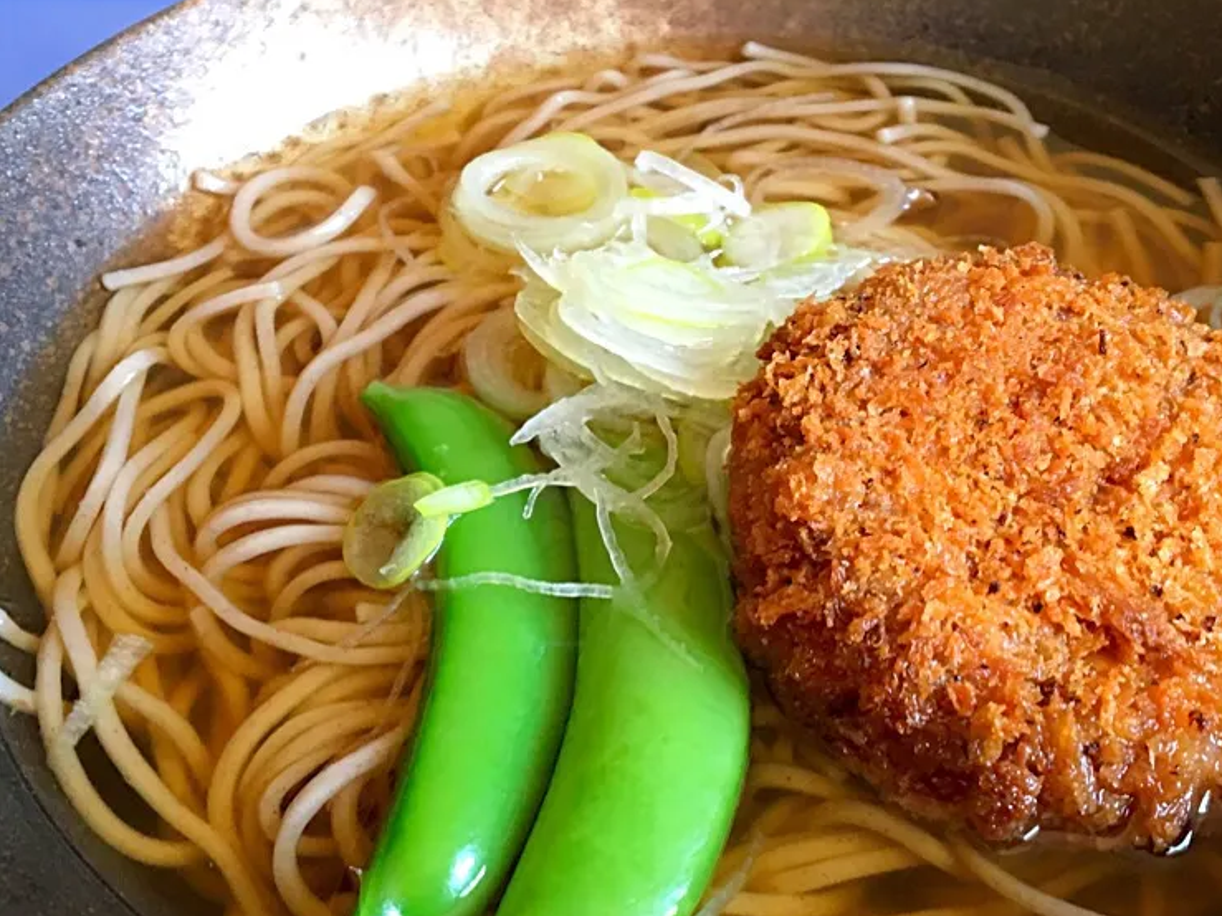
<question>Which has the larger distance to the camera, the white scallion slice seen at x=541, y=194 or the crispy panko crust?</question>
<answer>The white scallion slice is deeper.</answer>
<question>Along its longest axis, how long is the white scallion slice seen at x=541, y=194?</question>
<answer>I'd say 2.6 cm.</answer>
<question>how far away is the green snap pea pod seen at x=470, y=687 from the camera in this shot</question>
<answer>It's roughly 24.1 cm from the lens.</answer>
